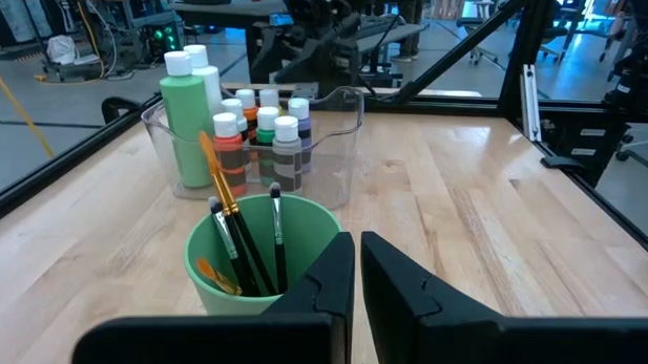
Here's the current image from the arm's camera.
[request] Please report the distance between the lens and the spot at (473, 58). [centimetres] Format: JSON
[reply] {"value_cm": 434.0}
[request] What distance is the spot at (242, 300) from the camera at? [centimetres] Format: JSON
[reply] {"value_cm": 15.3}
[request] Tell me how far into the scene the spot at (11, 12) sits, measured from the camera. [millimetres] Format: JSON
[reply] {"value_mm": 4167}
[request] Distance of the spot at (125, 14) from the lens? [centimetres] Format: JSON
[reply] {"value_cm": 406.4}
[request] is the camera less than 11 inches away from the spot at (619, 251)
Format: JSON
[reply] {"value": false}
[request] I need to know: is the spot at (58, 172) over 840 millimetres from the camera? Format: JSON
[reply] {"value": false}
